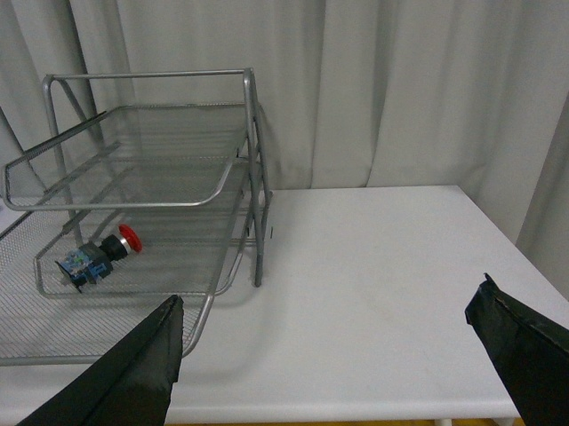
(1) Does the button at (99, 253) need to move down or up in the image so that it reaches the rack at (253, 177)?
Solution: up
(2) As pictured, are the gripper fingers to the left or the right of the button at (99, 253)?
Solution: right
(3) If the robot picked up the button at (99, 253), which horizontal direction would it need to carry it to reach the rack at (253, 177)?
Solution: right
